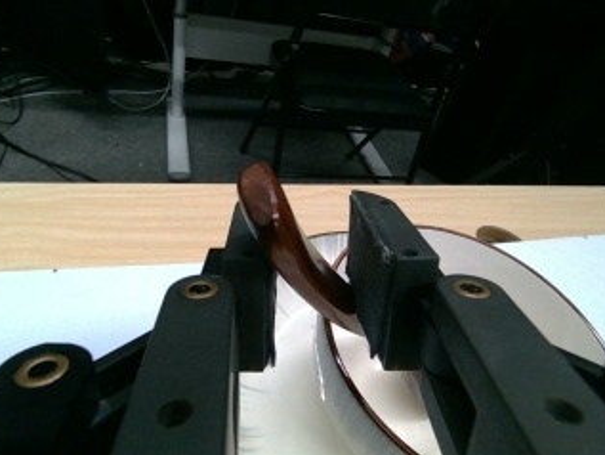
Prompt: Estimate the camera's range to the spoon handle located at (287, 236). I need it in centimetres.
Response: 8.1 centimetres.

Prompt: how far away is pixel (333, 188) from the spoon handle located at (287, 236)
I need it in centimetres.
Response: 27.3 centimetres.

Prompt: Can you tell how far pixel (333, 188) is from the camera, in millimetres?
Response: 351 millimetres.

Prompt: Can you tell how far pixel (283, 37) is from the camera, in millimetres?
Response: 1408 millimetres.

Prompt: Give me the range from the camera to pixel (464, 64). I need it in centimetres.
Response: 129.6 centimetres.

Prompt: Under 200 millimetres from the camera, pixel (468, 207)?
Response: No.

